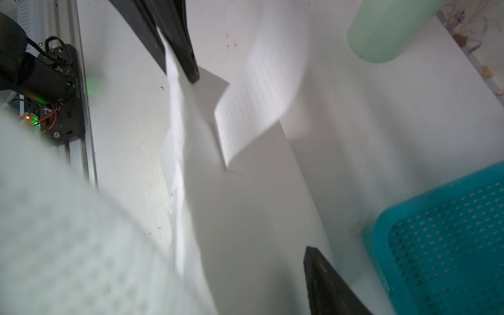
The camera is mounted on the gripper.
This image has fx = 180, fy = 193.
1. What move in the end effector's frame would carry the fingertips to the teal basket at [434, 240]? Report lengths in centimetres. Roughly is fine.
right: 27 cm; down: 13 cm; forward: 12 cm
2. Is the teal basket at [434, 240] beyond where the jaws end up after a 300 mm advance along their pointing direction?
no
